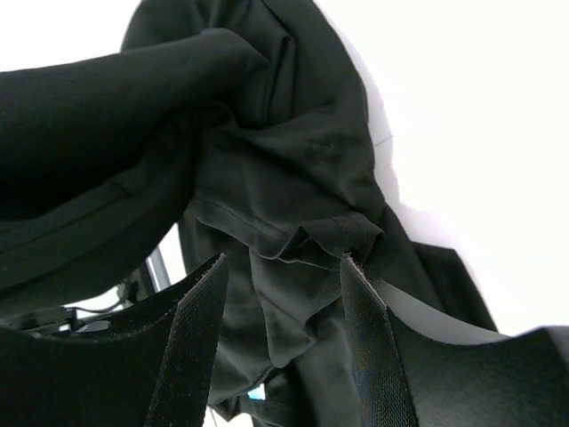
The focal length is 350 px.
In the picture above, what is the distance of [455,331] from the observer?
0.07 m

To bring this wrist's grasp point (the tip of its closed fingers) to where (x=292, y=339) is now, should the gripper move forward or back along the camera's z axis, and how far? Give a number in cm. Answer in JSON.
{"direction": "forward", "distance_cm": 5.1}

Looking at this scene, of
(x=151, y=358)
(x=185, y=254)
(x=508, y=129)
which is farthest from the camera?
(x=185, y=254)

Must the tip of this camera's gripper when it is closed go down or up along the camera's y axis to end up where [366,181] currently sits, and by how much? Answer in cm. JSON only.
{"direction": "up", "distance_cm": 3.4}

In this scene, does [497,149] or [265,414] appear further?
[265,414]

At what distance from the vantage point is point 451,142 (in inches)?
5.82

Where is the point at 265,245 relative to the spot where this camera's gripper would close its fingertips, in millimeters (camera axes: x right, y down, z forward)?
(-12, 0, 55)

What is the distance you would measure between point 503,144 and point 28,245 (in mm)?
186

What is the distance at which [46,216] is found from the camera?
0.443 feet

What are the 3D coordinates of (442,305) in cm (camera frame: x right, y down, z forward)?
(6.7, 3.9, 14.9)

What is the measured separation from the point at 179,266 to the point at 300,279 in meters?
0.17

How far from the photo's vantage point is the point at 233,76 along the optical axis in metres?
0.20

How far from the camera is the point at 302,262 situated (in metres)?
0.20

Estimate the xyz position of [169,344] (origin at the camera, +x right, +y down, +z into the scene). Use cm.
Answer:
(-2.5, 2.7, 7.3)

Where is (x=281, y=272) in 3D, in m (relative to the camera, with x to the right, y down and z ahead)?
(-0.004, 0.033, 0.205)

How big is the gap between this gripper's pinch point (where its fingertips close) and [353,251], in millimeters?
35

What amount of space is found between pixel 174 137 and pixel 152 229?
0.177 ft

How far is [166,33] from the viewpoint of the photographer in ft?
0.94

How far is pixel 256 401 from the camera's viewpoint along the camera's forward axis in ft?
0.74

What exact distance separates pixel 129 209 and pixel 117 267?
0.03 m

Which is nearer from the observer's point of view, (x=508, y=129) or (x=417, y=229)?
(x=508, y=129)

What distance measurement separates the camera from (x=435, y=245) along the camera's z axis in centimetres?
15.4

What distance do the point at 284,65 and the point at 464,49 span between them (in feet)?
0.34

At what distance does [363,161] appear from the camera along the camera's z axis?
17.3cm

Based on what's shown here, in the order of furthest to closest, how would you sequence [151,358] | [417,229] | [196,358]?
[417,229]
[196,358]
[151,358]

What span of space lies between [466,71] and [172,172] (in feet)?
0.49
